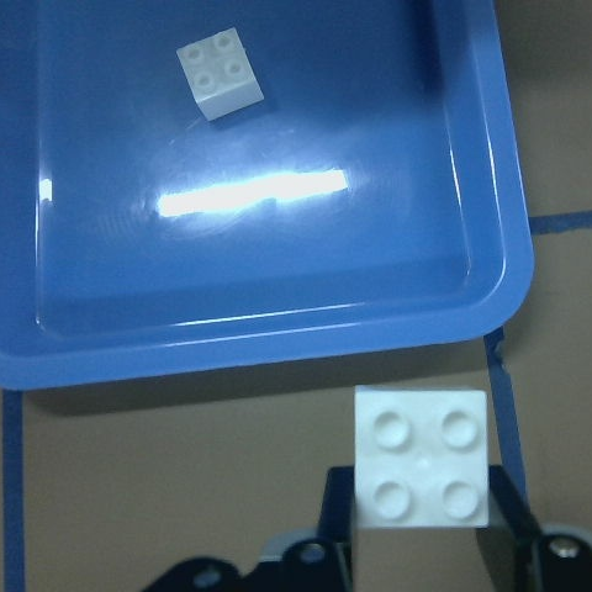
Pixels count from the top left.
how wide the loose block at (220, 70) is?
Approximately 1.2 in.
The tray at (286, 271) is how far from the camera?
Approximately 11.2 in.
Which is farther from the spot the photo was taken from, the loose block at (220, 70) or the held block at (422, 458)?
The loose block.
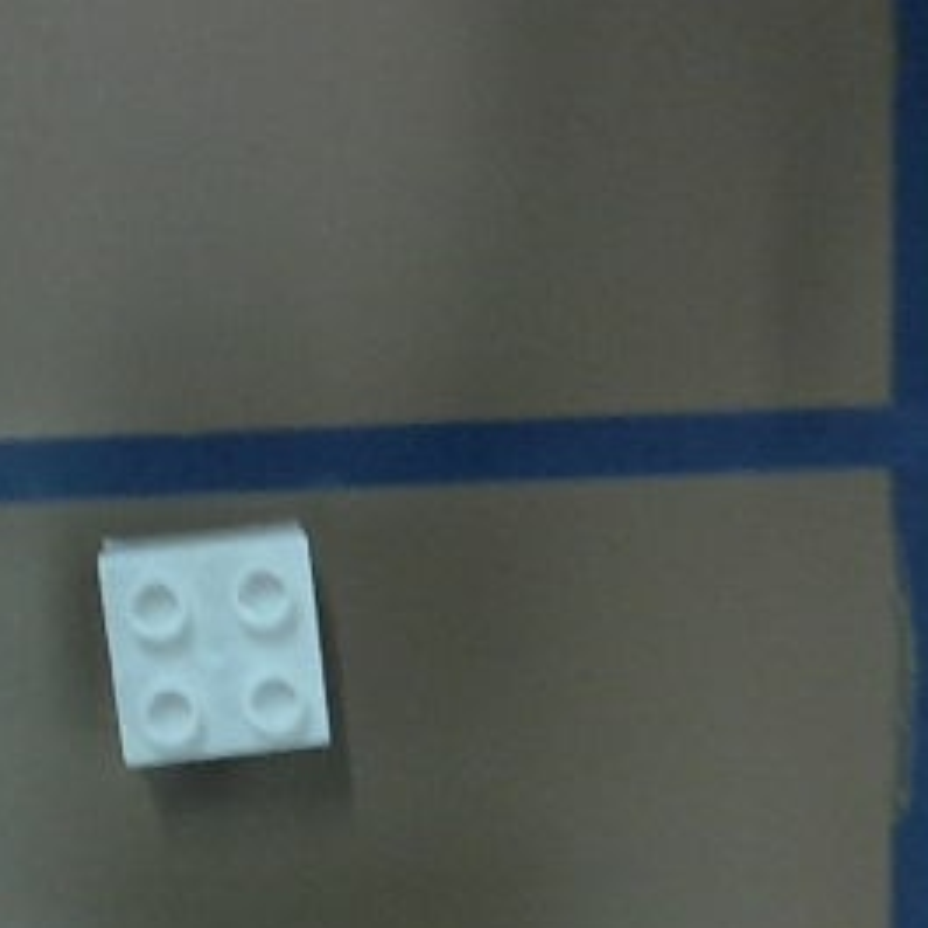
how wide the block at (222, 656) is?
Approximately 1.3 in.
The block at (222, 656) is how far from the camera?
Approximately 9.6 in.
